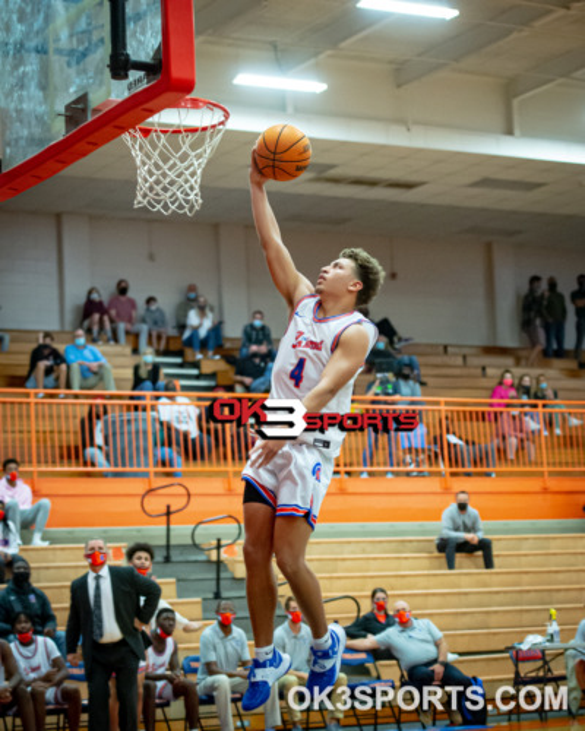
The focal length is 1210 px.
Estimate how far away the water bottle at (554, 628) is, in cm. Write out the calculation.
Endpoints: (552, 608), (553, 643)
True size ≈ 37.3 cm
Size in the image = √((553 − 552)² + (643 − 608)²) = 35 px
Distance = focal length × true size ÷ size in the image = 1210 × 37.3 ÷ 35 = 1289.5 cm
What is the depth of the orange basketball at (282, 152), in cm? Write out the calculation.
Endpoints: (253, 152), (311, 152)
True size ≈ 26.1 cm
Size in the image = 311 − 253 = 58 px
Distance = focal length × true size ÷ size in the image = 1210 × 26.1 ÷ 58 = 544.5 cm
